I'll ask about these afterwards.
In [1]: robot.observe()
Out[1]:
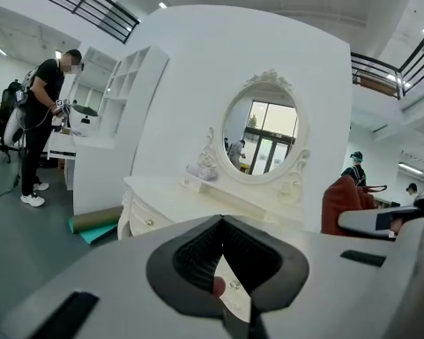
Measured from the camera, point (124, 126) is 44.6 inches away.
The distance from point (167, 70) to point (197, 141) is 38.5 inches.
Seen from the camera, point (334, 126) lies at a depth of 20.5 inches.
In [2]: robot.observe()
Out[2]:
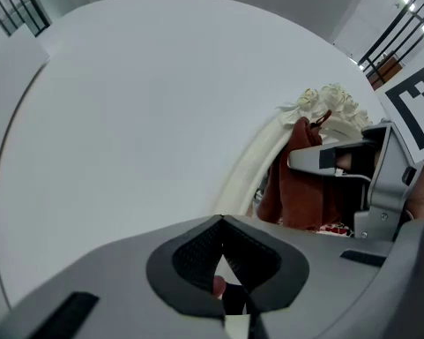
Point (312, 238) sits 2.6 inches from the camera.
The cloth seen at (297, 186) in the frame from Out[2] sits 5.7 inches from the camera.
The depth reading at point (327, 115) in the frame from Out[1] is 21.0 inches.
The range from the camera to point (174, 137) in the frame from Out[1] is 41.2 inches.
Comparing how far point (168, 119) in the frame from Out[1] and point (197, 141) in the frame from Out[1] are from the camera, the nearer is point (197, 141) in the frame from Out[1].
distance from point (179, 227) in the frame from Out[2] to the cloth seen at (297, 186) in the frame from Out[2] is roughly 5.4 inches
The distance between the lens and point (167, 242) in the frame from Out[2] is 2.8 inches.
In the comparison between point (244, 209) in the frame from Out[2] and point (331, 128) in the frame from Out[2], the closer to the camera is point (244, 209) in the frame from Out[2].
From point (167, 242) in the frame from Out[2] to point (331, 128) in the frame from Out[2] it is 13.0 inches.
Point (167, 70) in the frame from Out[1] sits 46.1 inches from the camera.
